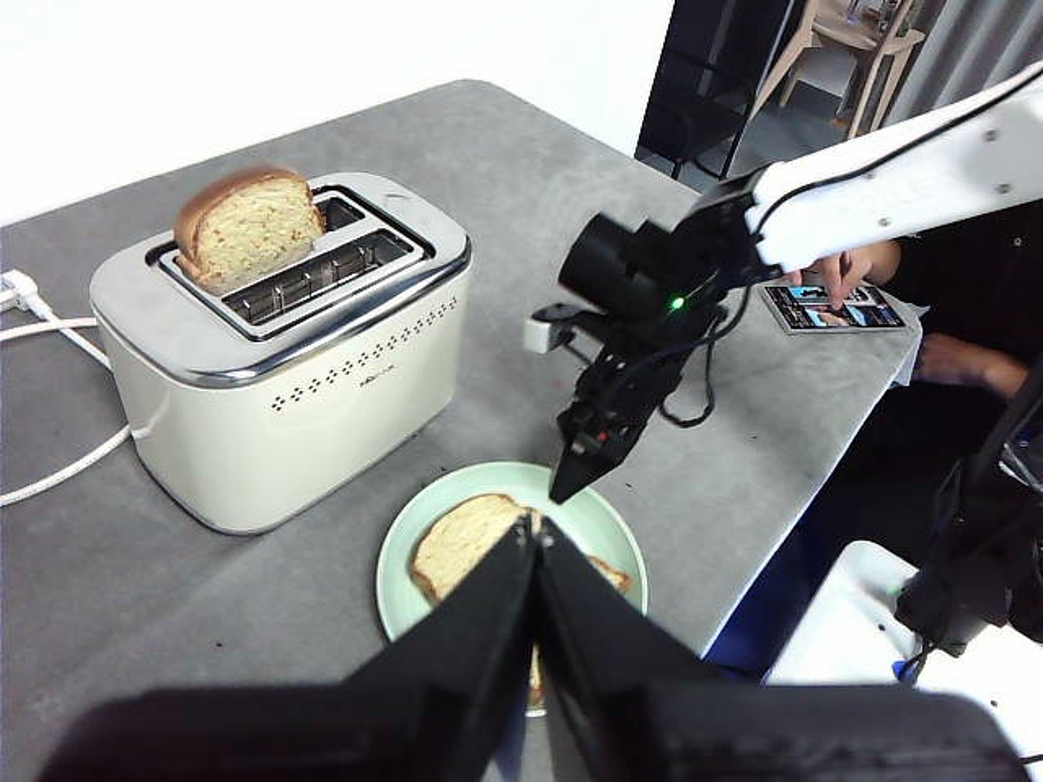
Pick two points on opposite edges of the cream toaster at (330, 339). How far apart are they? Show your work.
Real size ≈ 25.6 cm
Edge pixels: (124, 414), (466, 291)
Size in pixels = √((466 − 124)² + (414 − 291)²) = 363 px
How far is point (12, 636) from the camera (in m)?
0.48
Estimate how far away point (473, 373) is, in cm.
72.2
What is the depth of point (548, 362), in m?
0.75
